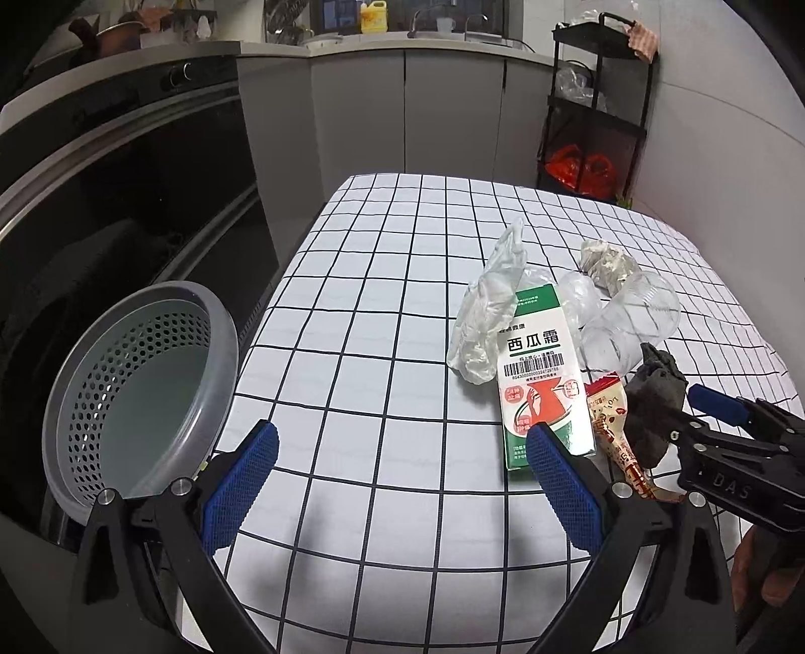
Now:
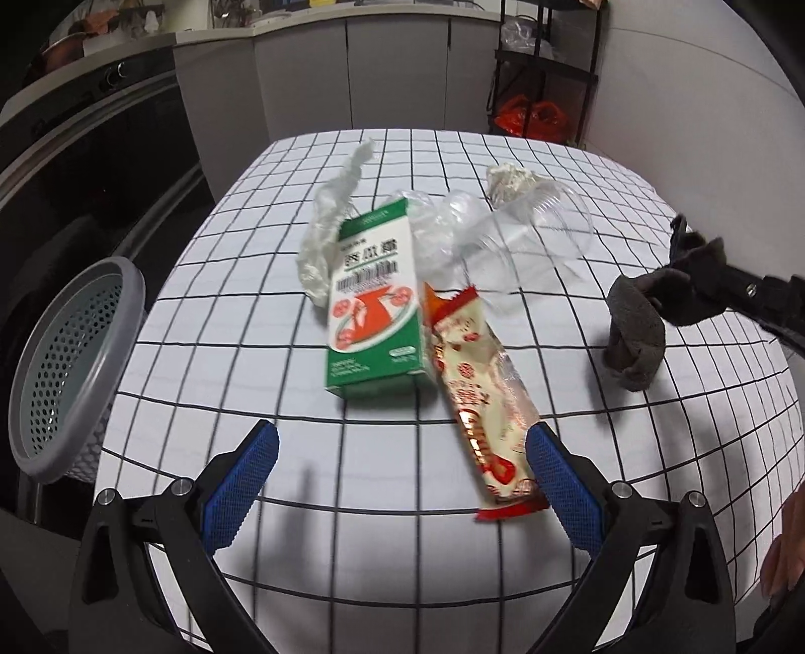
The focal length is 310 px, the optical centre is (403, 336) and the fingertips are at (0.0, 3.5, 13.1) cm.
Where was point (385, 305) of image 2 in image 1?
[557, 395]
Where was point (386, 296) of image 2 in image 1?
[558, 387]
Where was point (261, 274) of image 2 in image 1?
[390, 333]
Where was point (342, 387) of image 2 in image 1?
[523, 467]
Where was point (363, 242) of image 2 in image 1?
[522, 328]
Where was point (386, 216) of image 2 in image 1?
[538, 303]
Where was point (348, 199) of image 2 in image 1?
[516, 286]
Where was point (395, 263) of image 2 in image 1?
[560, 355]
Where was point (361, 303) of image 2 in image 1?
[535, 391]
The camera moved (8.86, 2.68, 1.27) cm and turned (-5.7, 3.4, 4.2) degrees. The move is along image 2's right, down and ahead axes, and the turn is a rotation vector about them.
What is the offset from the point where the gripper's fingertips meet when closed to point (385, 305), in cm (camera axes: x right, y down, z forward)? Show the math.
Match in image 1: (557, 395)
Lens distortion: too large to triangulate
Depth ≈ 15.1 cm
Right of the camera = (x - centre x) * depth / focal length = (385 - 403) * 15.1 / 310 = -0.9 cm
Down from the camera = (y - centre y) * depth / focal length = (305 - 336) * 15.1 / 310 = -1.5 cm
Offset = (right, down, depth) - fingertips = (-0.9, -1.5, 15.1) - (0.0, 3.5, 13.1) = (-0.9, -5.0, 2.0) cm
Between the fingers? no
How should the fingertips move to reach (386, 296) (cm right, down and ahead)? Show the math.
Match in image 1: (558, 387)
Lens distortion: too large to triangulate
Depth ≈ 15.4 cm
Right of the camera = (x - centre x) * depth / focal length = (386 - 403) * 15.4 / 310 = -0.8 cm
Down from the camera = (y - centre y) * depth / focal length = (296 - 336) * 15.4 / 310 = -2.0 cm
Offset = (right, down, depth) - fingertips = (-0.8, -2.0, 15.4) - (0.0, 3.5, 13.1) = (-0.8, -5.5, 2.3) cm
Between the fingers? no
